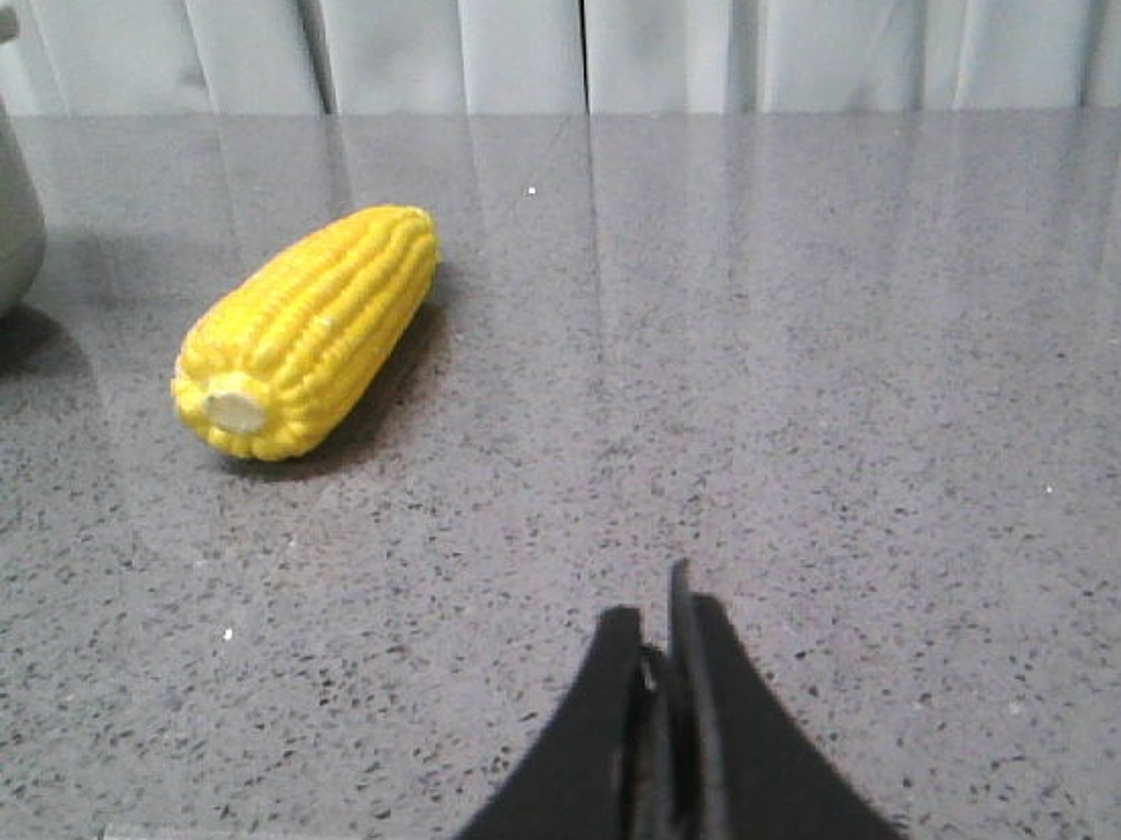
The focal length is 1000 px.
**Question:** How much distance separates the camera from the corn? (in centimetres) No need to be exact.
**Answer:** 29 cm

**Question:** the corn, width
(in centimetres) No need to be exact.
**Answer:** 5 cm

